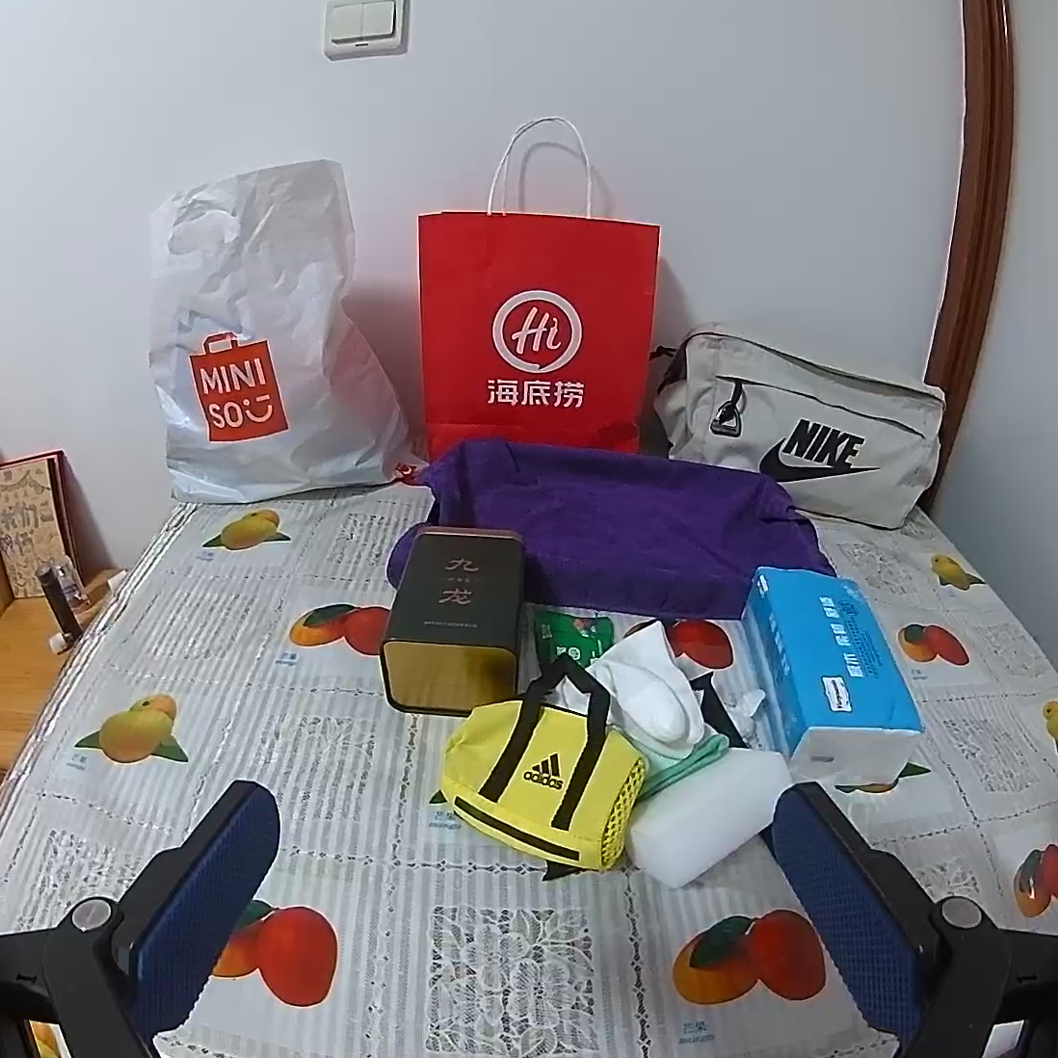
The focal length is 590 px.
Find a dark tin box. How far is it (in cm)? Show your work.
Location: (456, 613)
Edges: (388, 616), (521, 627)
Apparent span = sqrt((521 - 388)^2 + (627 - 616)^2) = 133 px
Real span ≈ 7.9 cm
Depth = focal length * real span / apparent span = 590 * 7.9 / 133 = 35.0 cm
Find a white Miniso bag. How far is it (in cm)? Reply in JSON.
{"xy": [257, 352], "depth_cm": 43.1}
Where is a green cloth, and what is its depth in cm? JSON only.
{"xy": [689, 764], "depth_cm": 29.8}
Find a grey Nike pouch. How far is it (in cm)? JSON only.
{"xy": [807, 430], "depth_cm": 56.0}
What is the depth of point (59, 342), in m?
0.55
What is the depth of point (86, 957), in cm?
5.2
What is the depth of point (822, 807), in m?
0.09
